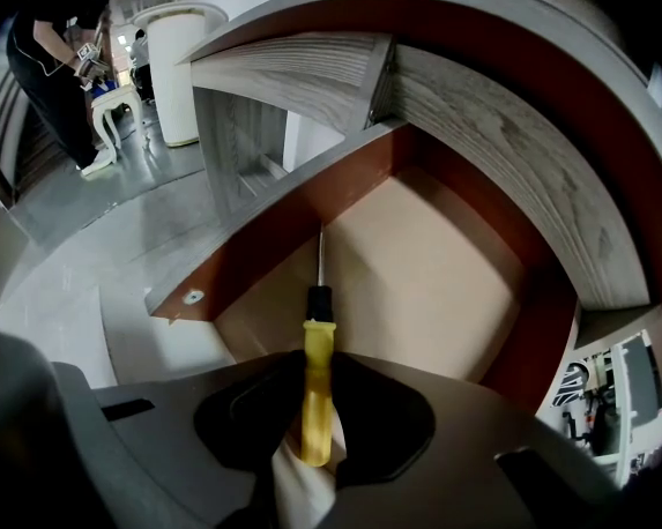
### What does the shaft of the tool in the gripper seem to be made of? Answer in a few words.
Shiny metal

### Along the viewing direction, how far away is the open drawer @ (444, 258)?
123mm.

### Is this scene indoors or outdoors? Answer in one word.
Indoors

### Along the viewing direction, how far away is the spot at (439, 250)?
125mm.

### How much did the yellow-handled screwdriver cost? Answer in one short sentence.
I can't tell its price from the photo.

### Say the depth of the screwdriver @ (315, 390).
94mm.

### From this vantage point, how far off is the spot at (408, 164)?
149mm.

